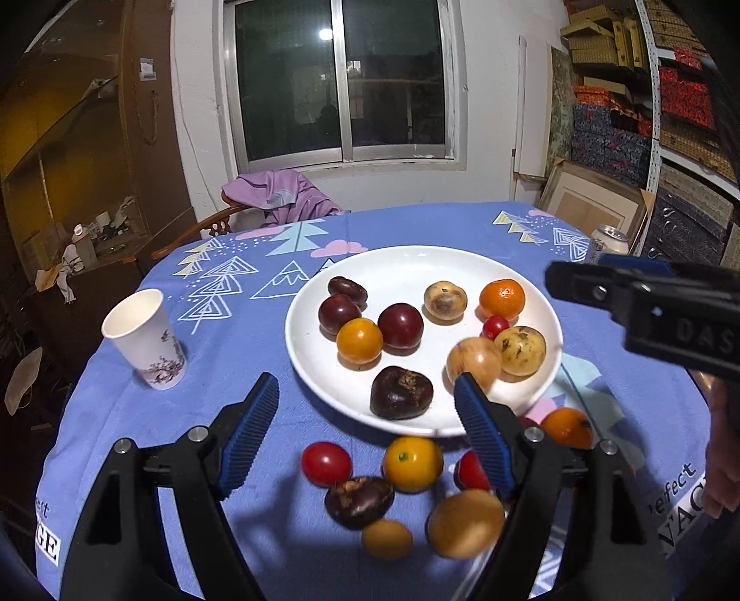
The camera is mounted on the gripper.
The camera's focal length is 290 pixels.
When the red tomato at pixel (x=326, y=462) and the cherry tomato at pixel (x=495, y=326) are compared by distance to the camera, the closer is the red tomato.
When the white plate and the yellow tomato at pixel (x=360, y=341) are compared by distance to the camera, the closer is the yellow tomato.
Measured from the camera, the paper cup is 18.9cm away.
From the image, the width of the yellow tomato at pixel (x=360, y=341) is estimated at 3.7cm.
